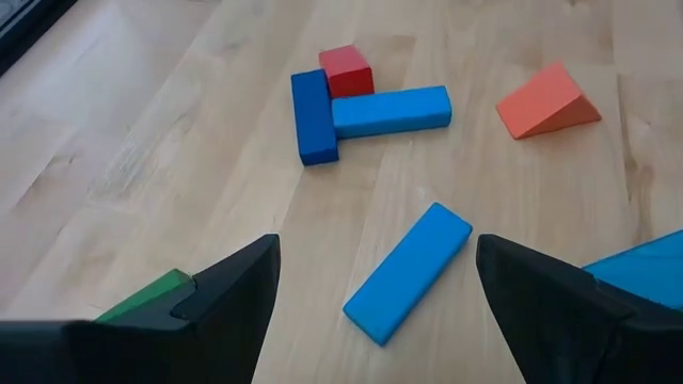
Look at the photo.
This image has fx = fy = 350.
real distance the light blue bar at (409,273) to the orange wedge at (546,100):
13.7 cm
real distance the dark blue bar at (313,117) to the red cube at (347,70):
3.9 cm
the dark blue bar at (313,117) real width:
2.5 cm
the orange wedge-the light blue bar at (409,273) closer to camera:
the light blue bar
